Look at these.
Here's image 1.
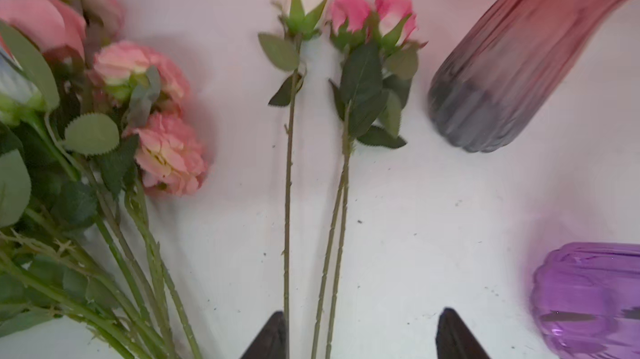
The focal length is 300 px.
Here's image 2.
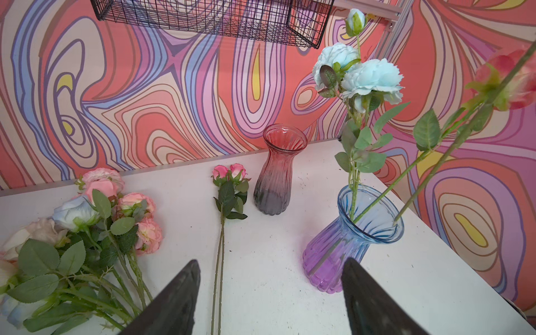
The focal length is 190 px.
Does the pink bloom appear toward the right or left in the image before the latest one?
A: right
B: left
B
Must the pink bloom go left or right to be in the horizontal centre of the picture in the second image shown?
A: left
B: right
B
